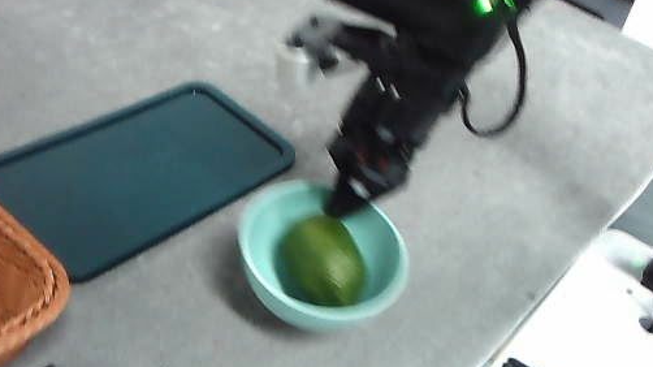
Using the wrist camera's axes, express the position of the bowl at pixel (x=379, y=301) relative to the avocado at pixel (x=324, y=259) as left/right, up/down and forward/back distances. (Unit: millimetres)
Answer:
Right by 38 mm; down by 30 mm; back by 19 mm.
Does the avocado at pixel (x=324, y=259) measure under 30 mm across?
Answer:
No.
